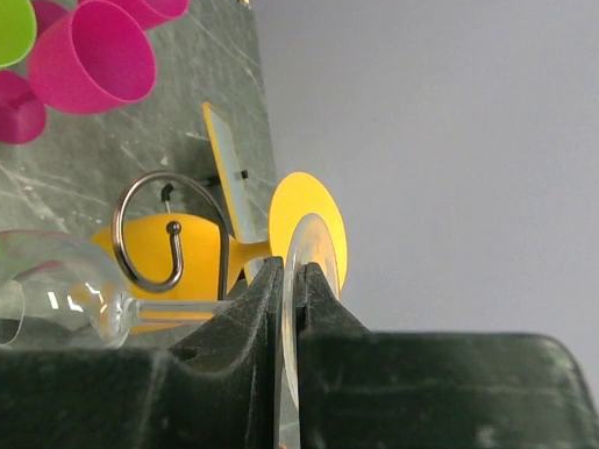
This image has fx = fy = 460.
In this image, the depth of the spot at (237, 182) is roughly 64.6 centimetres.
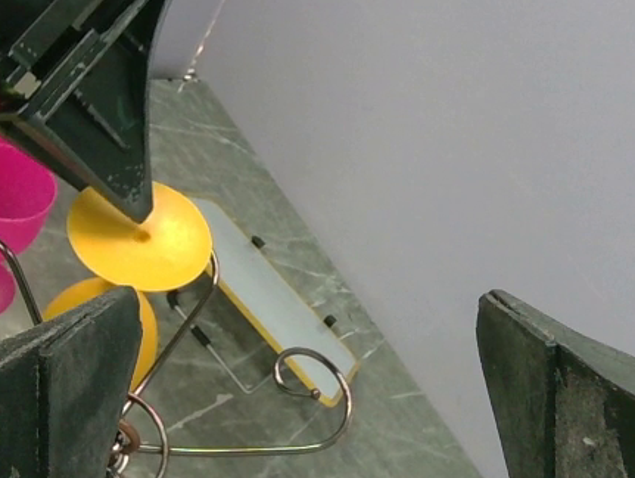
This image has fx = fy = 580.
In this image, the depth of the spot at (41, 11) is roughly 24.8 centimetres.
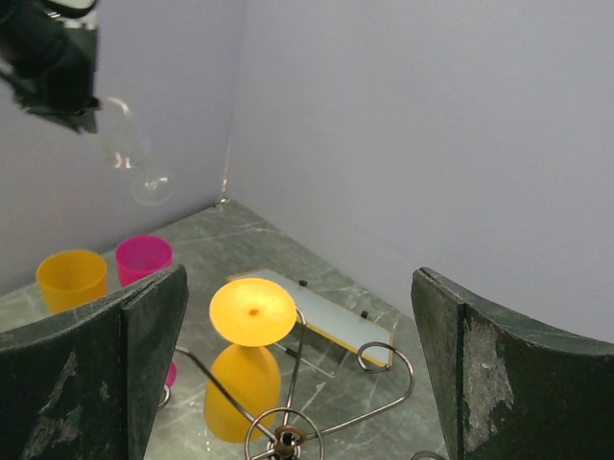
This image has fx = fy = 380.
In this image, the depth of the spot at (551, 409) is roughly 6.8 centimetres.
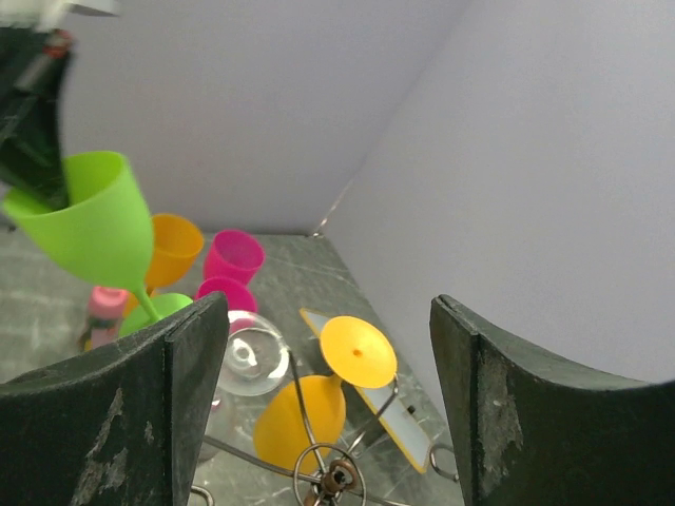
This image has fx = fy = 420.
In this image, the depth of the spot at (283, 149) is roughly 84.3 centimetres.
